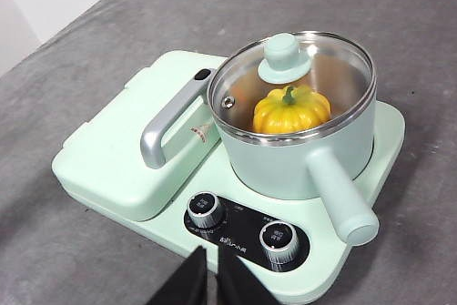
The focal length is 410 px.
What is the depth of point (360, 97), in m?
0.382
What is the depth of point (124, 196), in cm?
42.8
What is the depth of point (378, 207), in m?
0.438
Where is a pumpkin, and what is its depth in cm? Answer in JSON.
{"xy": [290, 109], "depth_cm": 41.9}
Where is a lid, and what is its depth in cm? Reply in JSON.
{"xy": [323, 61], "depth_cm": 42.0}
